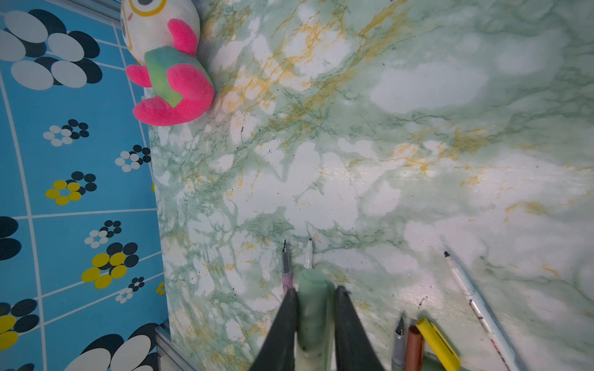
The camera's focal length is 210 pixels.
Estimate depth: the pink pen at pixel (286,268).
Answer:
0.265 metres.
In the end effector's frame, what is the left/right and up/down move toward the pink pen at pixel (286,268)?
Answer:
Left 0.032 metres; down 0.127 metres.
